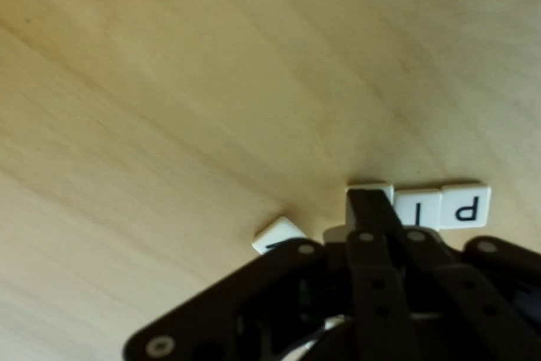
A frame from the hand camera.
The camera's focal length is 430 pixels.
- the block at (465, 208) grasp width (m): 0.02
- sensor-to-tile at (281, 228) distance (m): 0.18
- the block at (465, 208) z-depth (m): 0.17
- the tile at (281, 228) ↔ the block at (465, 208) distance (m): 0.07
